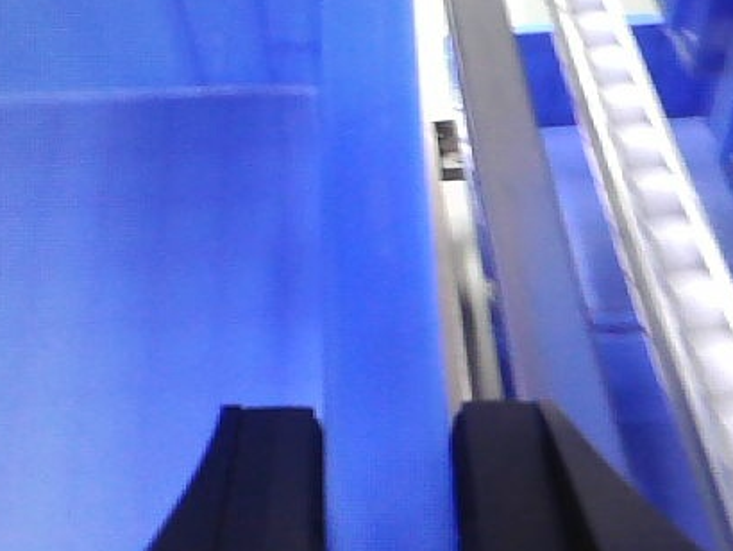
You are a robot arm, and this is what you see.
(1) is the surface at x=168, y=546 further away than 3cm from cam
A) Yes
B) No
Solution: A)
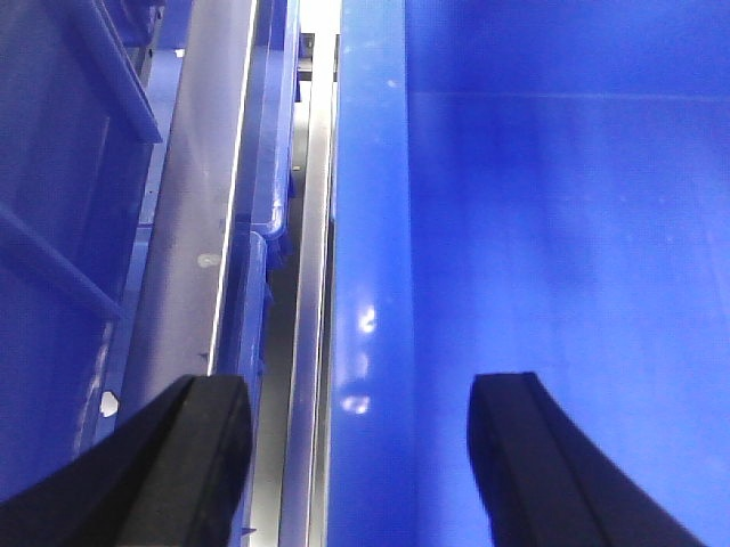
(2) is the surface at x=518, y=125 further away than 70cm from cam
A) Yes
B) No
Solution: B)
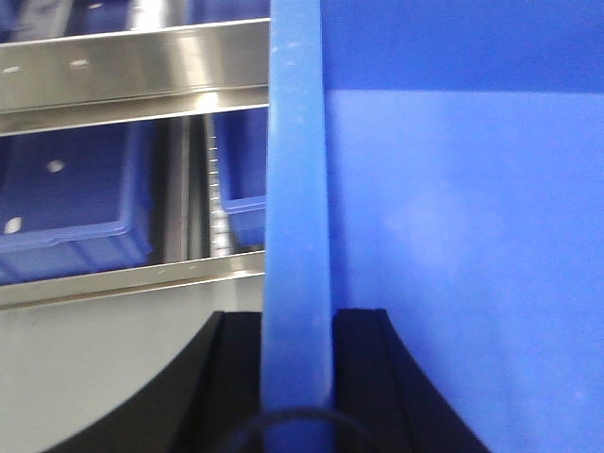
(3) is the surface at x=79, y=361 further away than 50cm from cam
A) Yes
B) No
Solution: A)
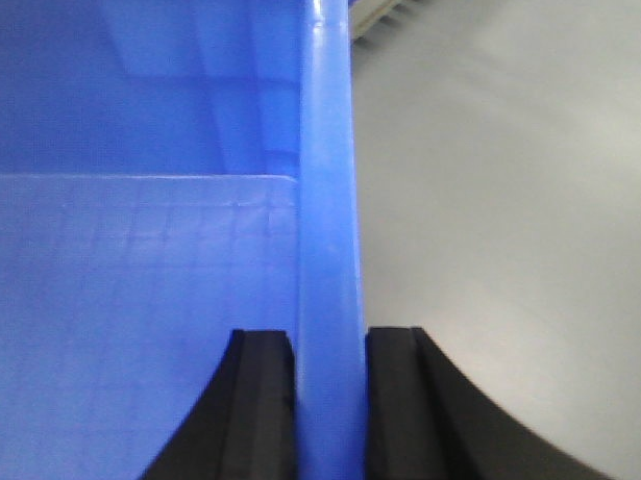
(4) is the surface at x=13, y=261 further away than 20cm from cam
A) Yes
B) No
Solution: A)
